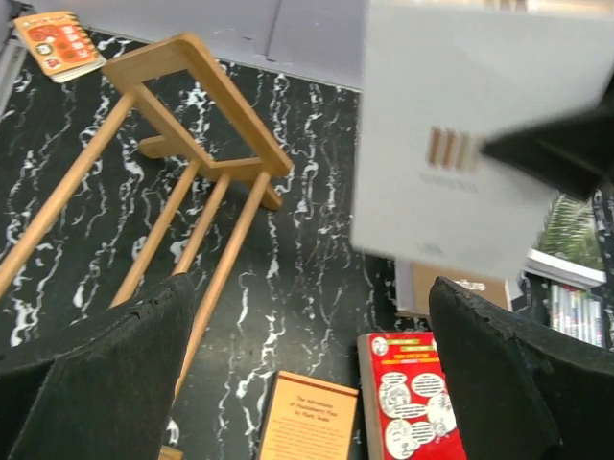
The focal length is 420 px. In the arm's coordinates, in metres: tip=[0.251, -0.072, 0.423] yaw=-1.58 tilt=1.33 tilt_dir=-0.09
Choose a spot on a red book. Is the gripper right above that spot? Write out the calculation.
Red book: at (411, 428)
Spot straight below the gripper: (208, 384)
Offset right in the picture: about 0.242 m
Offset up in the picture: about -0.049 m
Picture right, in the arm's axes = (cos(yaw), sin(yaw)) = (cos(-1.58), sin(-1.58)) = (-0.009, -1.000)
Picture up, in the arm's axes = (-sin(yaw), cos(yaw)) = (1.000, -0.009)
Move = offset right * picture right + offset up * picture up = 0.242 * (-0.009, -1.000) + (-0.049) * (1.000, -0.009) = (-0.051, -0.242) m
Goal = tip + move = (0.251, -0.072) + (-0.051, -0.242) = (0.200, -0.314) m
Length of the move = sqrt((-0.051)^2 + (-0.242)^2) = 0.247 m
Lined up (within 0.02 m)? 0.247 >= 0.02, so no
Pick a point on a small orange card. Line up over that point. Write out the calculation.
Small orange card: at (309, 421)
Spot straight below the gripper: (208, 384)
Offset right in the picture: about 0.121 m
Offset up in the picture: about -0.040 m
Picture right, in the arm's axes = (cos(yaw), sin(yaw)) = (cos(-1.58), sin(-1.58)) = (-0.009, -1.000)
Picture up, in the arm's axes = (-sin(yaw), cos(yaw)) = (1.000, -0.009)
Move = offset right * picture right + offset up * picture up = 0.121 * (-0.009, -1.000) + (-0.040) * (1.000, -0.009) = (-0.041, -0.121) m
Goal = tip + move = (0.251, -0.072) + (-0.041, -0.121) = (0.210, -0.193) m
Length of the move = sqrt((-0.041)^2 + (-0.121)^2) = 0.128 m
Already lined up (within 0.02 m)? 0.128 >= 0.02, so no
